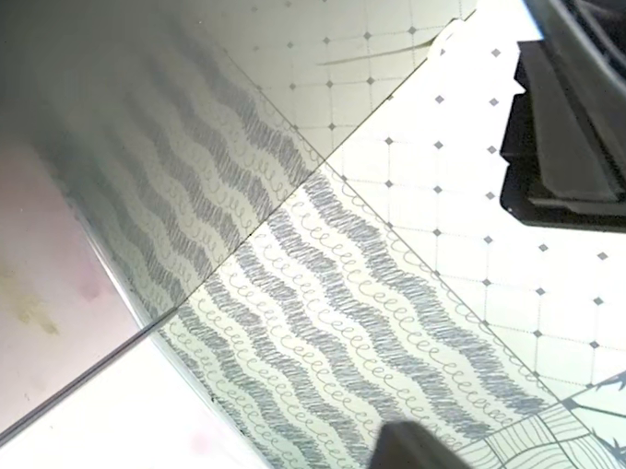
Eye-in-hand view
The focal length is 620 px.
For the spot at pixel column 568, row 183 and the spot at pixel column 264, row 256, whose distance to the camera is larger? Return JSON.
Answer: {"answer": "spot at pixel column 264, row 256"}
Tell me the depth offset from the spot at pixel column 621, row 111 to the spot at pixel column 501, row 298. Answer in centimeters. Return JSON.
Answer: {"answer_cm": 47.3}
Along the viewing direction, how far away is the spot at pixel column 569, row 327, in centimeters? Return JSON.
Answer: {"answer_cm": 68.7}
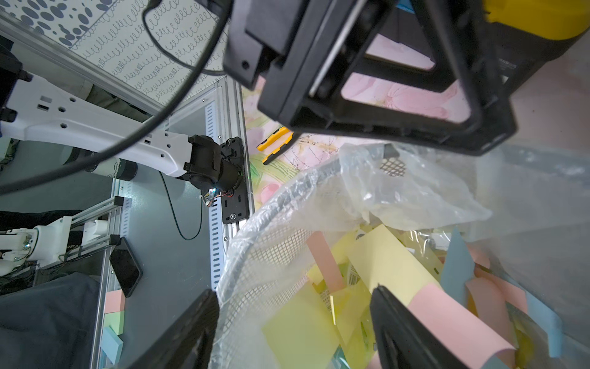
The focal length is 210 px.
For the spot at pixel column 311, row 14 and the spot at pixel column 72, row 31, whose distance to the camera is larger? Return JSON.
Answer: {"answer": "spot at pixel column 72, row 31"}
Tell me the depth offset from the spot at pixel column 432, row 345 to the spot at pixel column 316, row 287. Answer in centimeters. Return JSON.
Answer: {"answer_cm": 14.8}
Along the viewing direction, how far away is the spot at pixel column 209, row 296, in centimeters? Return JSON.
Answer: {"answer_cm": 8.5}
